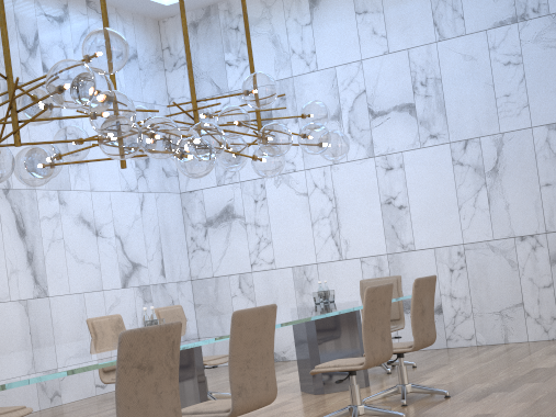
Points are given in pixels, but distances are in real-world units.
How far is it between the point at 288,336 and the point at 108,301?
2535 mm

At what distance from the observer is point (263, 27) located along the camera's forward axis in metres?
13.2

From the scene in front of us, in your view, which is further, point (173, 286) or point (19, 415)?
point (173, 286)

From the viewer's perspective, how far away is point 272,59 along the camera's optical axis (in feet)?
43.2

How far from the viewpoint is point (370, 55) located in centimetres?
1250

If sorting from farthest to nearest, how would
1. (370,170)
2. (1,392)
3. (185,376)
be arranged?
(370,170) → (1,392) → (185,376)

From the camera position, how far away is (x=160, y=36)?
14032 mm

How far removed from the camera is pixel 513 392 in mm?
7699

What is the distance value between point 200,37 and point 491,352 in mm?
6009

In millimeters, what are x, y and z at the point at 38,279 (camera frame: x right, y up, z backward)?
(-2731, -808, -11021)

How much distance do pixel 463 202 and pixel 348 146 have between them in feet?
12.3

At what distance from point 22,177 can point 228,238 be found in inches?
276

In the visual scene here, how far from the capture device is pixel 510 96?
11654mm

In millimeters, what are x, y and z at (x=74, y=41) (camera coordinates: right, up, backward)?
(-2562, 2095, -12256)

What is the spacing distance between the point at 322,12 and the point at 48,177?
6930 millimetres

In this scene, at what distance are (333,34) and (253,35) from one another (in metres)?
1.19

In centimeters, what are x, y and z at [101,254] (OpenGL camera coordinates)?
(-221, -57, -1208)

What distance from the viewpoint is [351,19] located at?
1262 cm

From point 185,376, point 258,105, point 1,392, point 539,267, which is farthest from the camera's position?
point 539,267

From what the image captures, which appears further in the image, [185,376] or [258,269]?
[258,269]

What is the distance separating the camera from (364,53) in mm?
12532

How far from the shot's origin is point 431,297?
8.05 meters

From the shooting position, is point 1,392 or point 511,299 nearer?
point 1,392
